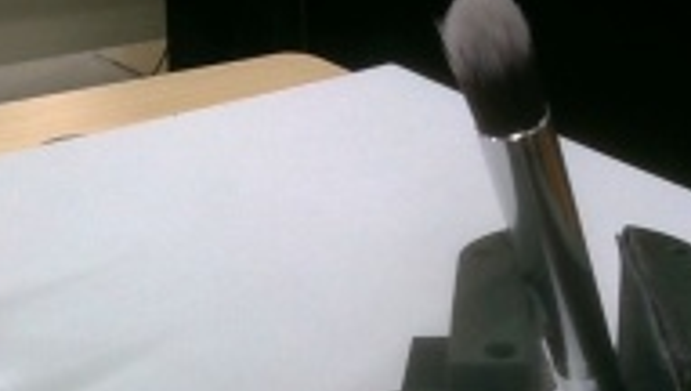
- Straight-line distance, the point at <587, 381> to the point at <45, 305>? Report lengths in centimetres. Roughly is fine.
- 28 centimetres
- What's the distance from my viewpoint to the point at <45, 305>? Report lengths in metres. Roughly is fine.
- 0.33 metres
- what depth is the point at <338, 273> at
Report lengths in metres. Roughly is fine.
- 0.37 metres
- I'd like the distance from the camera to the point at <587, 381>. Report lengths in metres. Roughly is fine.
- 0.09 metres
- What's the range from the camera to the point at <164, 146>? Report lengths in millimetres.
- 465 millimetres
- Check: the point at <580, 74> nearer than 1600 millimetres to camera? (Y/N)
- Y
